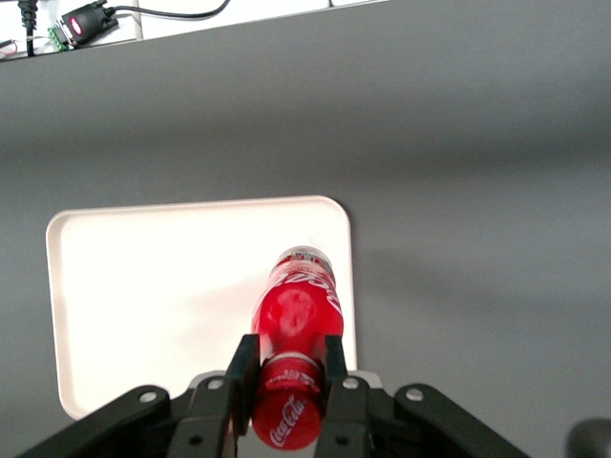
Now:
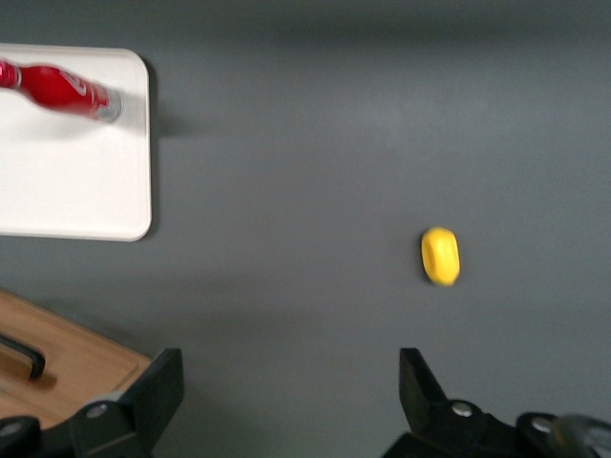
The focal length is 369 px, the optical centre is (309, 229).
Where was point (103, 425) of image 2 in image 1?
on the gripper
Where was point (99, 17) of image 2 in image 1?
[286, 163]
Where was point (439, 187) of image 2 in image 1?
out of view
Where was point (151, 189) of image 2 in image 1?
[357, 361]
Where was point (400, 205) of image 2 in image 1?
out of view
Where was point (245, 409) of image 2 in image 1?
out of view
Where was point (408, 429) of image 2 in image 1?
on the gripper
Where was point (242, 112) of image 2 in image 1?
[471, 257]
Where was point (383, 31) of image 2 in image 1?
out of view
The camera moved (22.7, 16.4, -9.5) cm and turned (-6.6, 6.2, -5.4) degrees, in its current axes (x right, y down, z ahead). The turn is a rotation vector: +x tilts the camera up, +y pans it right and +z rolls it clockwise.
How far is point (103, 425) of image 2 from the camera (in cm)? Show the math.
In image 1: it moves with the camera, so can't triangulate
Depth ~ 9.4 cm
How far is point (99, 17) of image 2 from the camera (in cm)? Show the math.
In image 1: (286, 163)
Lens distortion: small
Without the rotation = (286, 163) rotated by (6.6, -6.2, 5.4) degrees = (253, 113)
Shift in x = 253 - 99 = 154 px
Pixels from centre = 253 - 309 = -56 px
Depth = (focal length * move right - pixels from centre * move ahead) / shift = (369 * 22.7 - (-56) * (-9.5)) / 154 = (8376.3 - 532) / 154 = 7844.3 / 154 = 50.9 cm
